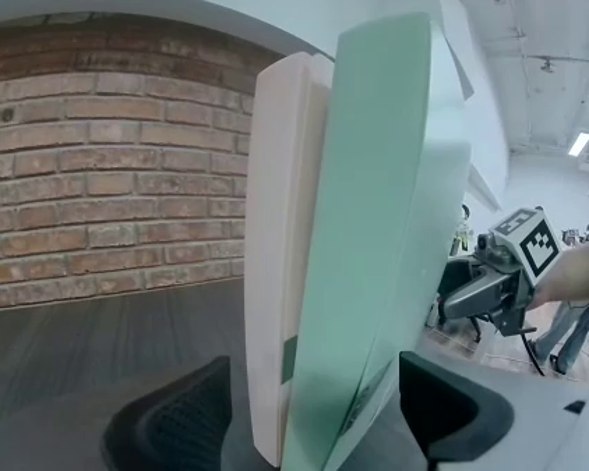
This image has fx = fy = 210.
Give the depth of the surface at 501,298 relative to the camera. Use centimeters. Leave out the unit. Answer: 17.3
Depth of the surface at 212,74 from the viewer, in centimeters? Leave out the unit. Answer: 47.6
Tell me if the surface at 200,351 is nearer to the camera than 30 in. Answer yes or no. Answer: Yes.
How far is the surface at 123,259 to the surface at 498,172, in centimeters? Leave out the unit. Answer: 440.7
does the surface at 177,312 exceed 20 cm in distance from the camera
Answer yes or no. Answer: Yes.
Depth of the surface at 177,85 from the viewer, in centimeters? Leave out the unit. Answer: 43.9
